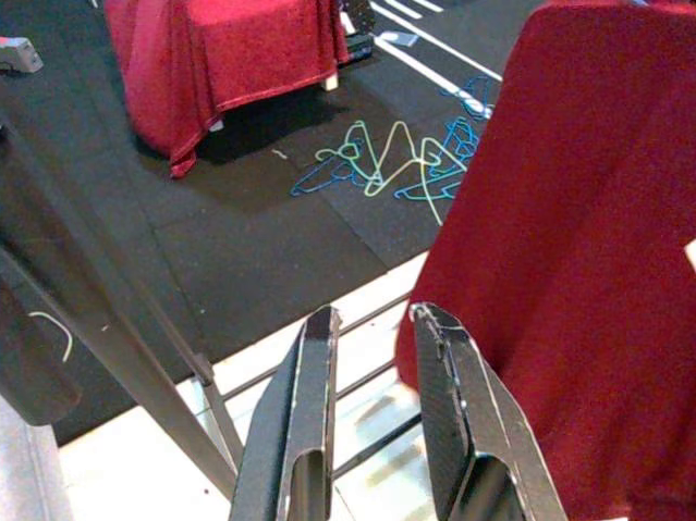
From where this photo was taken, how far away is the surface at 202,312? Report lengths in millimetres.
about 1044 millimetres
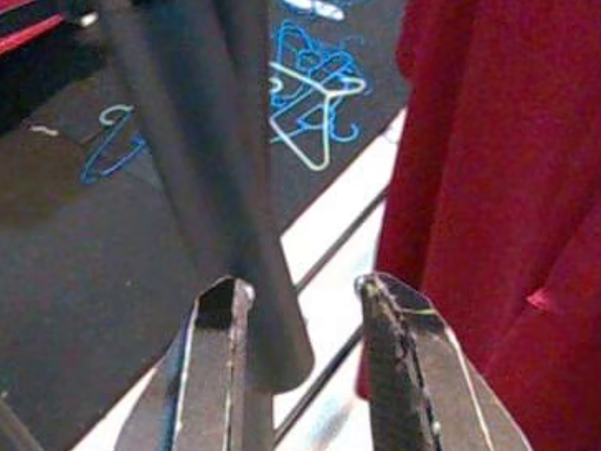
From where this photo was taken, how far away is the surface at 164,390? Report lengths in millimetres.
about 81 millimetres
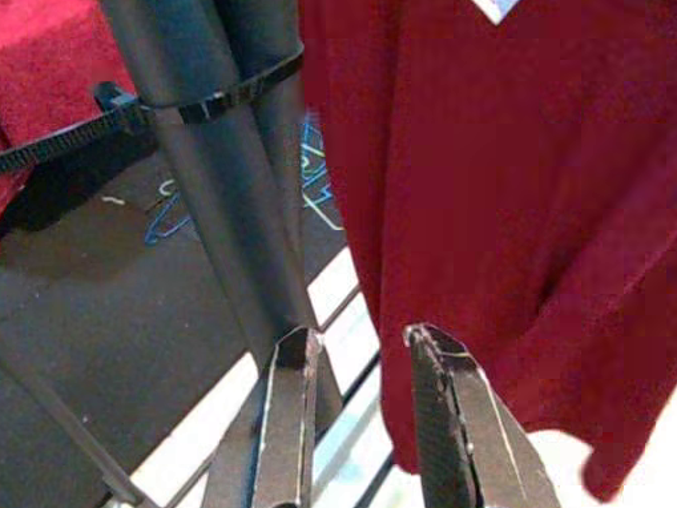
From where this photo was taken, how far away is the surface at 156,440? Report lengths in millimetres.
about 900 millimetres
